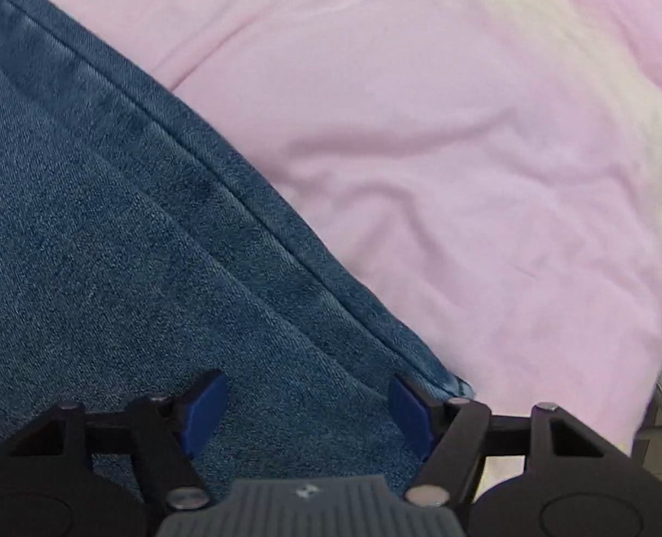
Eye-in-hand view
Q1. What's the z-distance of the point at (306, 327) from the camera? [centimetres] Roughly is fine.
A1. It's 16 cm away.

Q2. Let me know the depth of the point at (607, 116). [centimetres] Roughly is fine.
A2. Around 25 cm.

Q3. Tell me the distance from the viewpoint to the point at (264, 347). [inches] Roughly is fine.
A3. 6 in, roughly.

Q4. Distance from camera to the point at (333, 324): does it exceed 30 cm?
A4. No.

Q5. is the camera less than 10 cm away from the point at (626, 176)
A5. No.

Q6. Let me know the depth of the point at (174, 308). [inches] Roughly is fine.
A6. That's 6 in.

